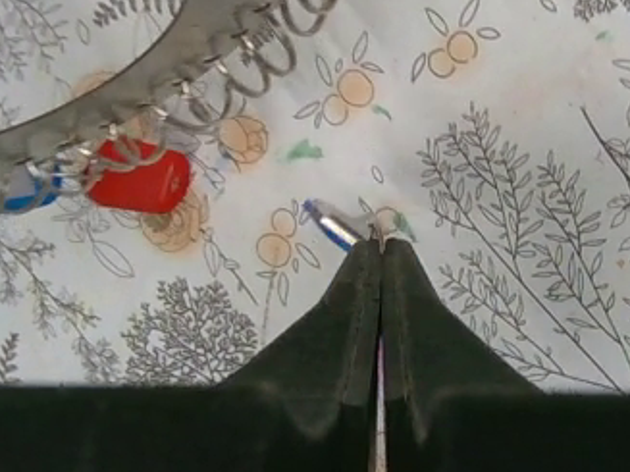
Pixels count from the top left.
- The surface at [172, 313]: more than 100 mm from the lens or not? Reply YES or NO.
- YES.
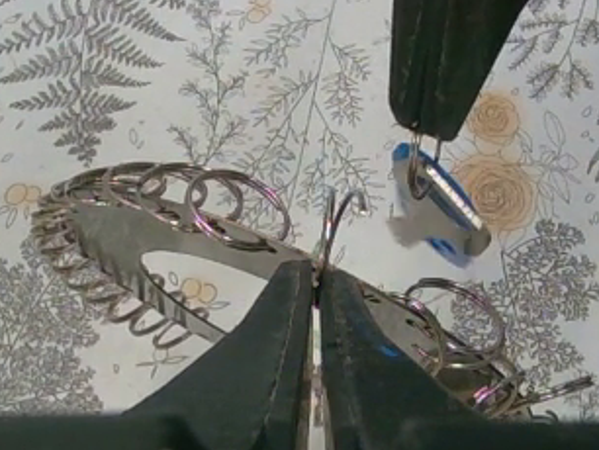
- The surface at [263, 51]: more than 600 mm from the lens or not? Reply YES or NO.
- NO.
